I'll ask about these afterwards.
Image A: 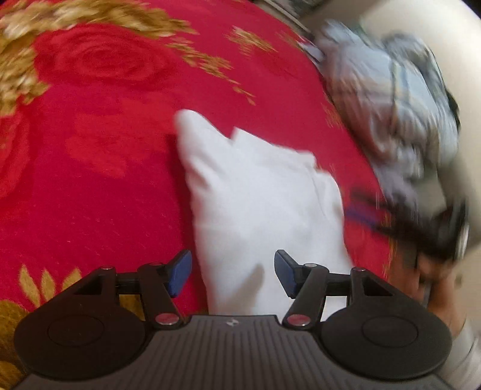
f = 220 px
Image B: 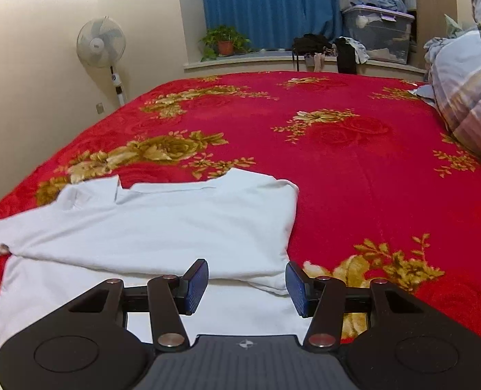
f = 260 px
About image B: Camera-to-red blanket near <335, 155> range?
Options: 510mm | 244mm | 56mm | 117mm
510mm
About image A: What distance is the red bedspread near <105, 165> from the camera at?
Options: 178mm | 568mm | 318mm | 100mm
178mm
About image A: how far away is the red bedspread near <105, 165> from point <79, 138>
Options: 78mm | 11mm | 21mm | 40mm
40mm
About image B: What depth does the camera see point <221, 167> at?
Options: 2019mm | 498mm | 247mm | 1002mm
498mm
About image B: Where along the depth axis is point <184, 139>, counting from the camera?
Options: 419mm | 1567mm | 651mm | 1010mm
651mm
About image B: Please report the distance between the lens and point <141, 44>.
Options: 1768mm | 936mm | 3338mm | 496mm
1768mm
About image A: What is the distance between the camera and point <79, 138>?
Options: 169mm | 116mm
169mm
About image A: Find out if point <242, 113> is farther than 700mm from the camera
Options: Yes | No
No
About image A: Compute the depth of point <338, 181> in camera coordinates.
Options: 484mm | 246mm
484mm
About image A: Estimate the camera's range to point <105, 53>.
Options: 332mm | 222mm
222mm
